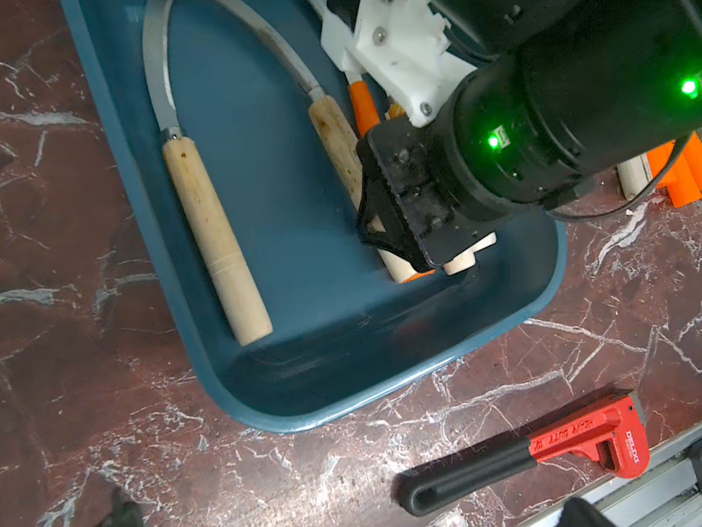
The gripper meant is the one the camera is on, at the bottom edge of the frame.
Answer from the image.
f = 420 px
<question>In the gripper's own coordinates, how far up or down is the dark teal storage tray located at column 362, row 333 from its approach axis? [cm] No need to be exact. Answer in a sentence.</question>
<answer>The gripper's vertical error to the dark teal storage tray located at column 362, row 333, expressed in its own frame, is 8 cm down.</answer>
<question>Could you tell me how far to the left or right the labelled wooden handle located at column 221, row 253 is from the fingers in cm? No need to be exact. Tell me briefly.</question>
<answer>Estimate: 8 cm to the left.</answer>
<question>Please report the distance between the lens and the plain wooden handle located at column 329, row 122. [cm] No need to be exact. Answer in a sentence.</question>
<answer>The plain wooden handle located at column 329, row 122 sits about 29 cm away.</answer>
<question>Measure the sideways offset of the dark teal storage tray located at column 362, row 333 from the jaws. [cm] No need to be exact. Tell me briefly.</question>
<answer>Probably 1 cm to the right.</answer>
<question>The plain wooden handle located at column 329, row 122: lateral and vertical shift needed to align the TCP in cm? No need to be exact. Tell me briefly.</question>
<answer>About 1 cm to the left and 5 cm up.</answer>
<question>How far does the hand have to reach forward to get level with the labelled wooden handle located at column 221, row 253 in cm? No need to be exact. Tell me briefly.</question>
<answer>17 cm ahead.</answer>
